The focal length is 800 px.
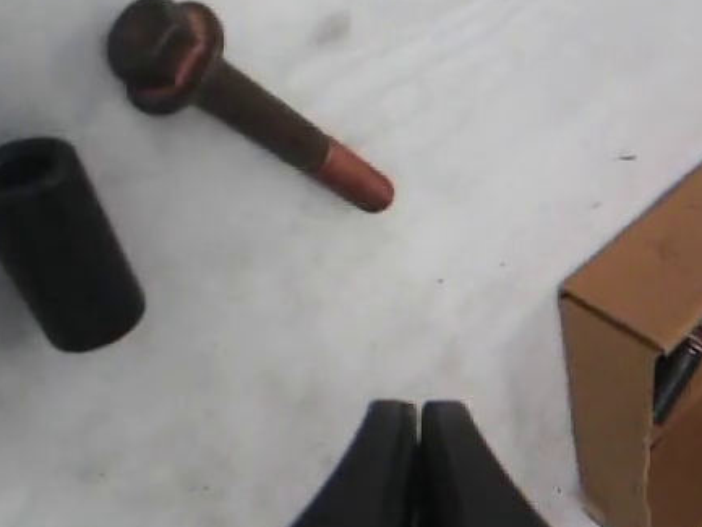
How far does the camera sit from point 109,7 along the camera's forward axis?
13.7 cm

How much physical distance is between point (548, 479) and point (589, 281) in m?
0.106

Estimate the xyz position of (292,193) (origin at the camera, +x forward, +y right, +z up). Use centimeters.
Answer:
(17.9, -1.3, 1.6)

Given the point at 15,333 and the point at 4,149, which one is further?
the point at 15,333

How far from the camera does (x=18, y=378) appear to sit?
158 millimetres

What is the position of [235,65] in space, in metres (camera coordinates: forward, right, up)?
(0.156, -0.022, 0.038)

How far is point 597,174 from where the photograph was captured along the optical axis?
251mm

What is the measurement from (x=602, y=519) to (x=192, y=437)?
22.7cm

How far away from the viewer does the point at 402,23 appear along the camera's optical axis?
17.6 cm

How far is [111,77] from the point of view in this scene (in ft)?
0.468

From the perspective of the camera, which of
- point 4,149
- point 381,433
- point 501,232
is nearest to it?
point 381,433

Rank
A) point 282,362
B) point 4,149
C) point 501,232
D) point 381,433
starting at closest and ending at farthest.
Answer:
point 381,433, point 4,149, point 282,362, point 501,232

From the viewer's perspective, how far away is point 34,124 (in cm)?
13.9

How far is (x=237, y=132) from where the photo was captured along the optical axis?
150 millimetres

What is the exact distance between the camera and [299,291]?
0.193 m

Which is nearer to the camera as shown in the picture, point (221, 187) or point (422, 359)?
point (221, 187)

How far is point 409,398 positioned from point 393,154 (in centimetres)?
8.2

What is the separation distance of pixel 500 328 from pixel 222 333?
0.343 ft

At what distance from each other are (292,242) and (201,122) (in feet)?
0.128

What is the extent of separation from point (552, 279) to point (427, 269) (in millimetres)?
62

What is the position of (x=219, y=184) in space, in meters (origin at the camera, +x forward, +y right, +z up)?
(0.166, -0.027, 0.016)

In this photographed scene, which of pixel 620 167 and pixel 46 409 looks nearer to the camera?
pixel 46 409

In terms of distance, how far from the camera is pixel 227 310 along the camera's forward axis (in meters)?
0.182
